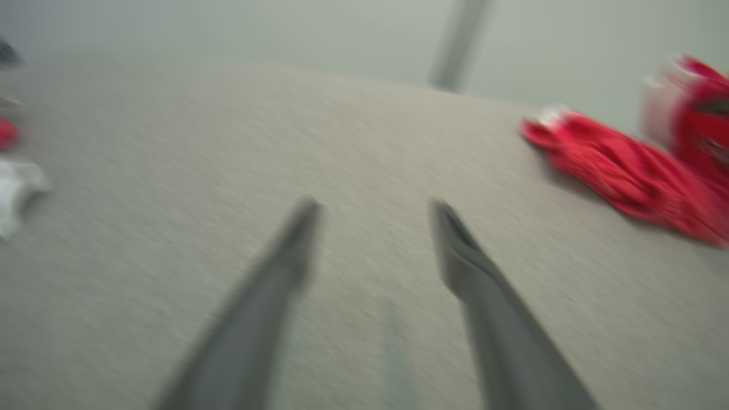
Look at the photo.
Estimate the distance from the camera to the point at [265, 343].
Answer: 0.063 meters
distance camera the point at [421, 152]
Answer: 0.237 meters
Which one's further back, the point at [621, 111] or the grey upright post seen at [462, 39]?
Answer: The point at [621, 111]
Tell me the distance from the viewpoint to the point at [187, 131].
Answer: 0.209 meters
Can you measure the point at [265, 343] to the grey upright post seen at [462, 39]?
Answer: 0.722 meters
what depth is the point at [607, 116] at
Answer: 0.768 meters
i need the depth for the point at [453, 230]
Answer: 0.089 meters
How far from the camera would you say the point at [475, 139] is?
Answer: 0.272 meters
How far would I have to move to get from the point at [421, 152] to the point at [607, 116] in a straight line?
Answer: 0.860 meters
